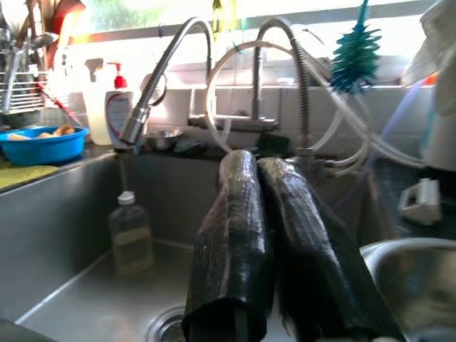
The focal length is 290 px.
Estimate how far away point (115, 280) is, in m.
0.56
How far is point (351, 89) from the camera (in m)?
0.37
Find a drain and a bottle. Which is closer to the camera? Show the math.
Drain: at (164, 328), depth ≈ 44.5 cm
Bottle: at (129, 221), depth ≈ 55.1 cm
Depths: 44.5 < 55.1
Closer to the camera: drain
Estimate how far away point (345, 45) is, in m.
0.35
